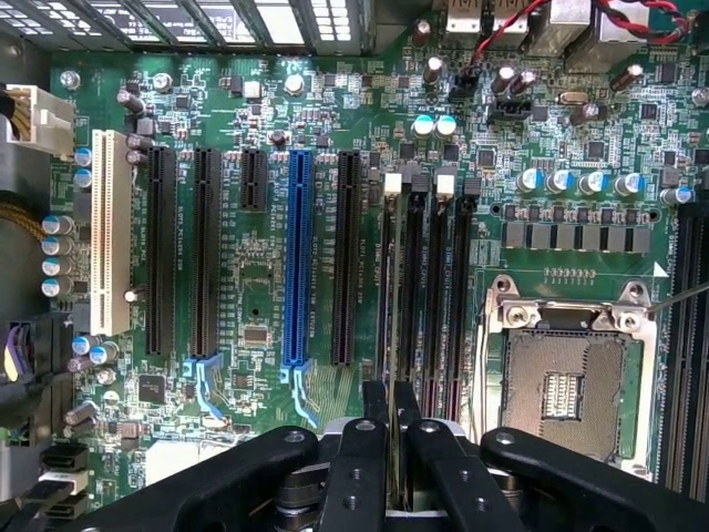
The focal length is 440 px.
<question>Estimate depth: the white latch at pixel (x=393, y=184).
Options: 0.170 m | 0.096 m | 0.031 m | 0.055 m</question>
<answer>0.170 m</answer>
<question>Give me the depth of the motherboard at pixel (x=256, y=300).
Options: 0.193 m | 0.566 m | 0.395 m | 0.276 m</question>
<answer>0.193 m</answer>
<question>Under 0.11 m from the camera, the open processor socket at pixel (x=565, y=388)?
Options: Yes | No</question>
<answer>No</answer>
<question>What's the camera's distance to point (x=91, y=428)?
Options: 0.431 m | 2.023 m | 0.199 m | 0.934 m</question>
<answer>0.199 m</answer>
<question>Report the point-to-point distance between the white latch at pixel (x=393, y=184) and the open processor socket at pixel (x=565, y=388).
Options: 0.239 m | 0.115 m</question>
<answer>0.115 m</answer>
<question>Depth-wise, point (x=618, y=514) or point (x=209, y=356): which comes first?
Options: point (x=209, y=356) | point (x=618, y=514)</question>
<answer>point (x=618, y=514)</answer>
